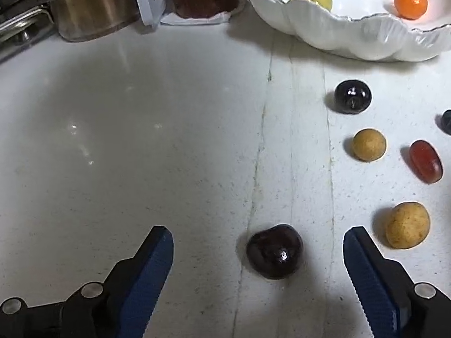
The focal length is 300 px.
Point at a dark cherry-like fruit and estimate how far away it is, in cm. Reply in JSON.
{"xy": [275, 251], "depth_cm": 13.8}
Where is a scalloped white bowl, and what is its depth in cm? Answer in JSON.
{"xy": [359, 34], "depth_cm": 21.5}
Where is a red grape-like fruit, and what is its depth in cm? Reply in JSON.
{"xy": [426, 161], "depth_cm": 17.7}
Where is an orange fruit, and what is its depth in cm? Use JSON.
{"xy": [410, 2], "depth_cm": 30.6}
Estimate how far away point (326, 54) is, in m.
0.281
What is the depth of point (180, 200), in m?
0.182
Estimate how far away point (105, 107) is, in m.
0.246
